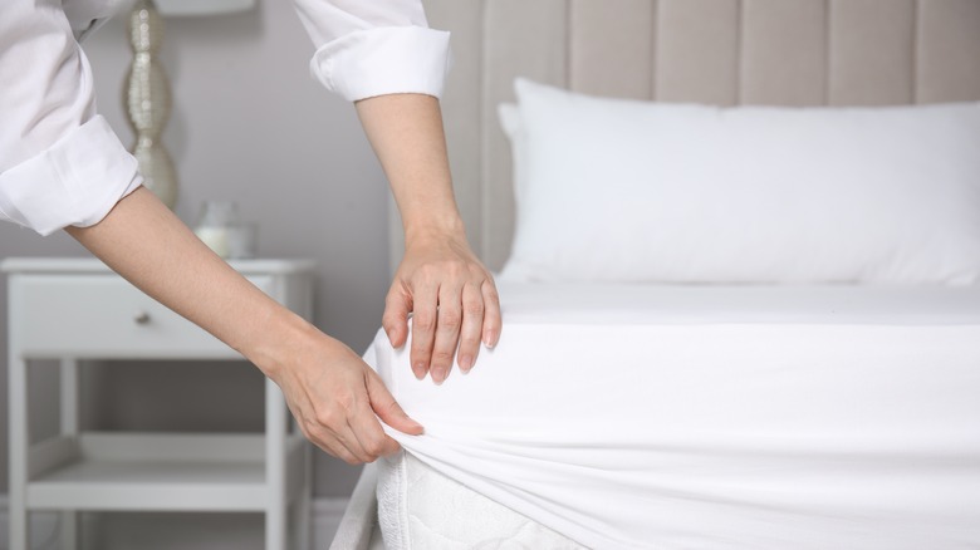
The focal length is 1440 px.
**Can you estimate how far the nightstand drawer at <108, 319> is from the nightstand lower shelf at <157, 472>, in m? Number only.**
0.30

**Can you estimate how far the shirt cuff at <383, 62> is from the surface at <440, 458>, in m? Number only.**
0.41

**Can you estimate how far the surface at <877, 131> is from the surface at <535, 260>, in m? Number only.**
0.54

